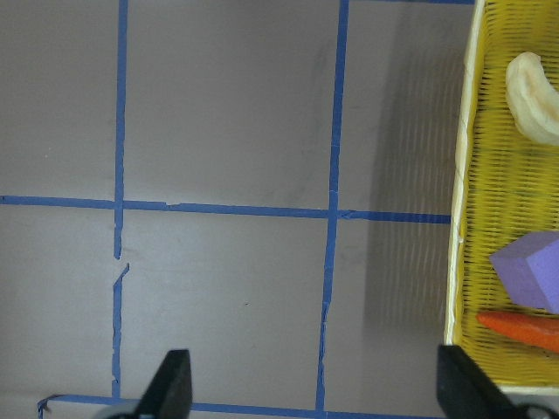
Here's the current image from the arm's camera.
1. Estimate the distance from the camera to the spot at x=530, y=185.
roughly 43.6 centimetres
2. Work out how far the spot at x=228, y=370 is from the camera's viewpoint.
roughly 47.2 centimetres
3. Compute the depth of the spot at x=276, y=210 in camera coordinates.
roughly 45.4 centimetres
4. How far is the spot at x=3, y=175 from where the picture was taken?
roughly 46.4 centimetres
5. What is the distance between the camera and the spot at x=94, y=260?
roughly 46.7 centimetres
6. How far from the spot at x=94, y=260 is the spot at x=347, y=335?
roughly 30.3 centimetres
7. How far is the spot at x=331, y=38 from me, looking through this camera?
roughly 43.6 centimetres
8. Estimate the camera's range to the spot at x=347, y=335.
roughly 46.2 centimetres
